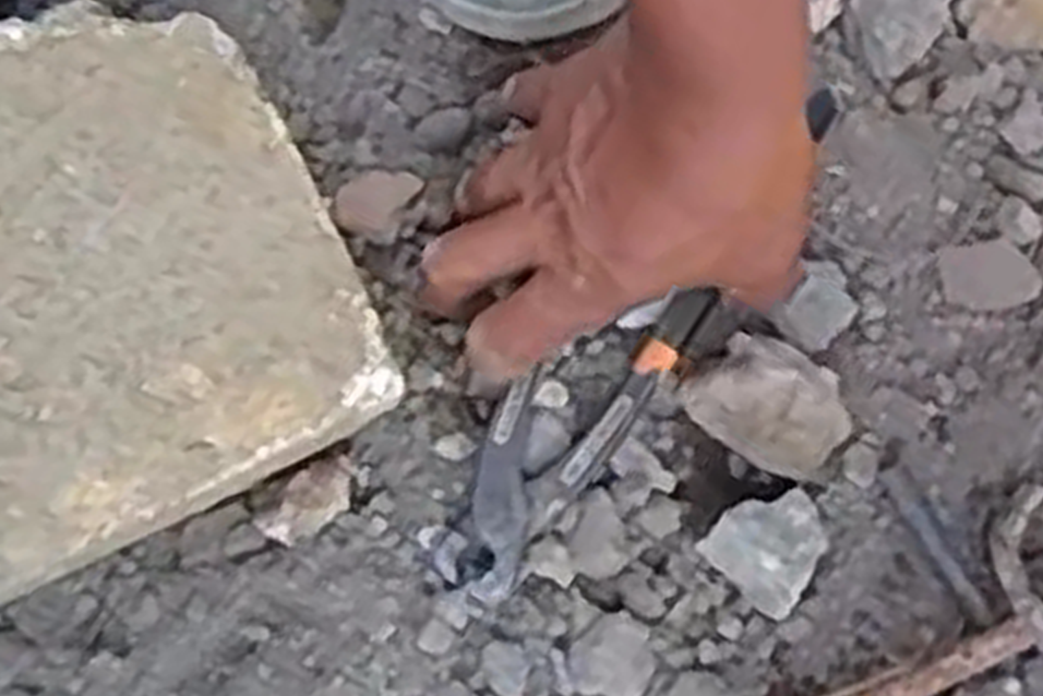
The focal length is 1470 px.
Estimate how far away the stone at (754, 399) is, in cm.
52.6
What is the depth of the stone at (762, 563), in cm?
50.9
